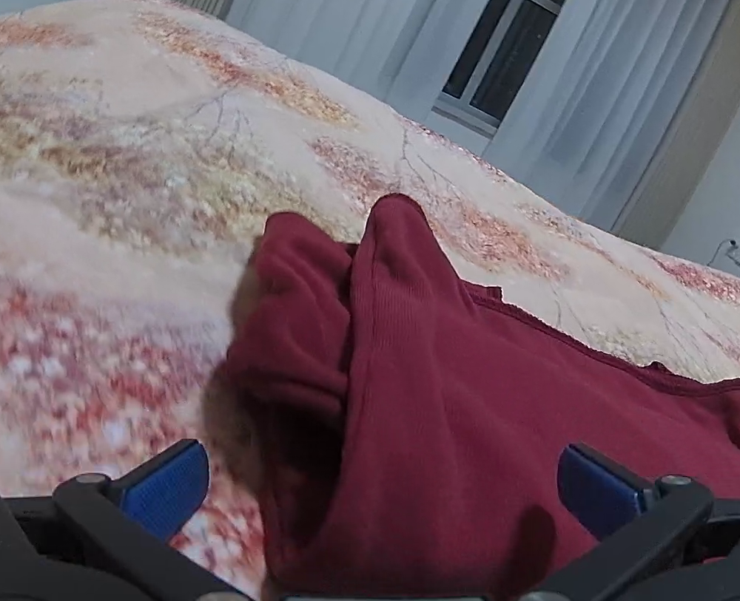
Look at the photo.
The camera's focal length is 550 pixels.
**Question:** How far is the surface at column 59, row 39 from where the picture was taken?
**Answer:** 0.413 m.

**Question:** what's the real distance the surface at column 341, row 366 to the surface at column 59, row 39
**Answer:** 0.457 m.

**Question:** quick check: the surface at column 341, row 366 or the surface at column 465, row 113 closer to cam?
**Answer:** The surface at column 341, row 366.

